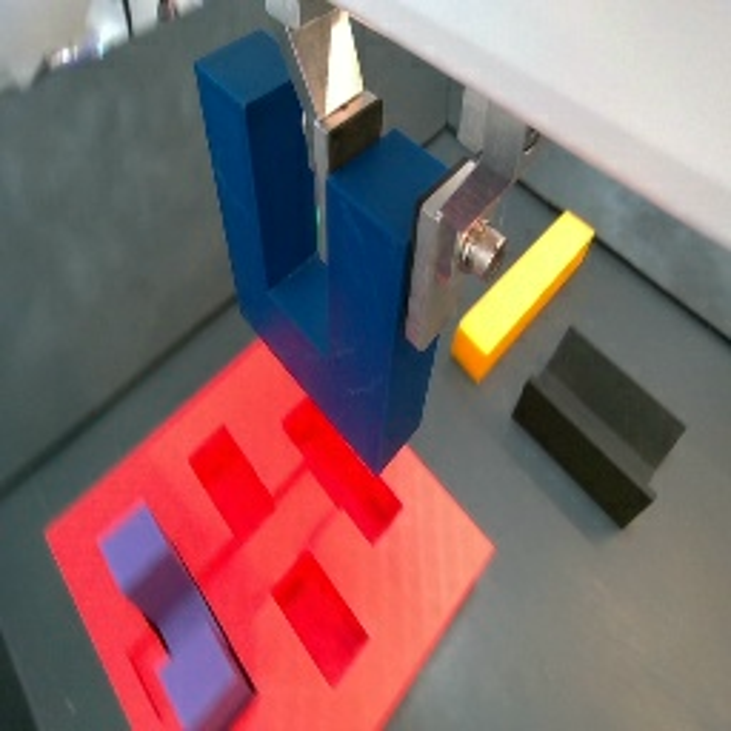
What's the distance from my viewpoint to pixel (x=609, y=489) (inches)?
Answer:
roughly 15.0 inches
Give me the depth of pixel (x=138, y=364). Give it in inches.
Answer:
roughly 17.1 inches
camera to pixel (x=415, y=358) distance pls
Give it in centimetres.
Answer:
roughly 16.3 centimetres
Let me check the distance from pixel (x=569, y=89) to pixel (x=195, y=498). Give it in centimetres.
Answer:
roughly 32.4 centimetres
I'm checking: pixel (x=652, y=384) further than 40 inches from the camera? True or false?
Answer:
false
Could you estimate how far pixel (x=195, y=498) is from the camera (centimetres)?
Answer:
roughly 33.3 centimetres
